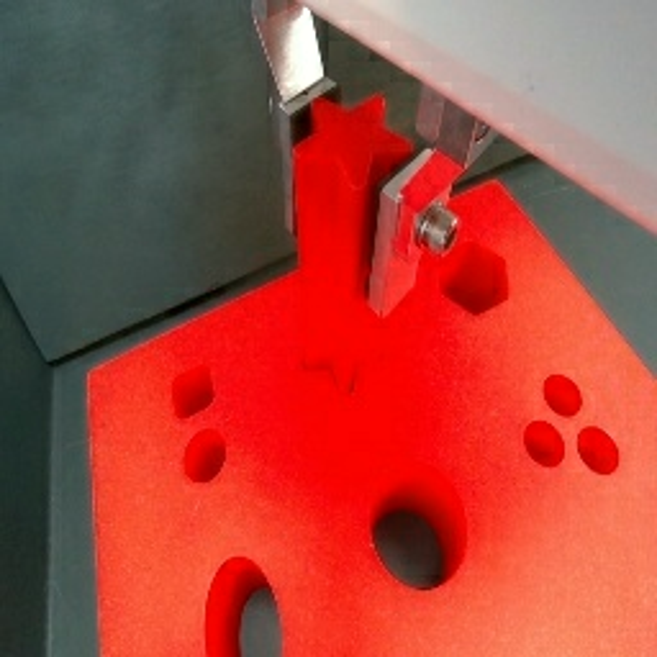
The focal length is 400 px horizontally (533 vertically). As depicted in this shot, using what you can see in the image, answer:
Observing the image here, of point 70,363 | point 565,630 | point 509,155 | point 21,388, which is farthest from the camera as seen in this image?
point 509,155

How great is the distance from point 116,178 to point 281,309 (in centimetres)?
13.2

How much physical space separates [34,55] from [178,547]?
222mm

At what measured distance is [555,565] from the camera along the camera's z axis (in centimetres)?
14.0

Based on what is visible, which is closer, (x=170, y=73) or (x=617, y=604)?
(x=617, y=604)

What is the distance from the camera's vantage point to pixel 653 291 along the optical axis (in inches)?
9.69

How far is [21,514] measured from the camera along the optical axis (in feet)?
0.658

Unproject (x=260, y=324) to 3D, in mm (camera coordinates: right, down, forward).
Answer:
(-29, -2, 196)

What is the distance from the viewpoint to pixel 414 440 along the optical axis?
0.539 feet

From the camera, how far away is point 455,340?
0.183 metres

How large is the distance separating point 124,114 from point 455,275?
0.684 ft

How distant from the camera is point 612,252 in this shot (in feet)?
0.858

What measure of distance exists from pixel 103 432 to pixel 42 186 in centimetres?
13.5

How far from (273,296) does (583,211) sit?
8.95 inches

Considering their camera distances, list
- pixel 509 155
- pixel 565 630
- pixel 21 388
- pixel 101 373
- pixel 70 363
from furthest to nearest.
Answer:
pixel 509 155 > pixel 70 363 > pixel 21 388 > pixel 101 373 > pixel 565 630

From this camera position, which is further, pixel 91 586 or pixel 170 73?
pixel 170 73

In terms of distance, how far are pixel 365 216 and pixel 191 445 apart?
10.9cm

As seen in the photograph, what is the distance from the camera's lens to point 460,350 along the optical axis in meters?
0.180

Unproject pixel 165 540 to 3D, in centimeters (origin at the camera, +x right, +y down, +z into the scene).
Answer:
(-6.0, 6.1, 15.5)

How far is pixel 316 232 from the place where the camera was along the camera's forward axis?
127 mm

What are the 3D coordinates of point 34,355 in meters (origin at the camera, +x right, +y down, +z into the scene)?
(-0.176, 0.011, 0.245)

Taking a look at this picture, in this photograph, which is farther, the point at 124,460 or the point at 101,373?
the point at 101,373

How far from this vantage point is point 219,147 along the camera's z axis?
25.6 centimetres
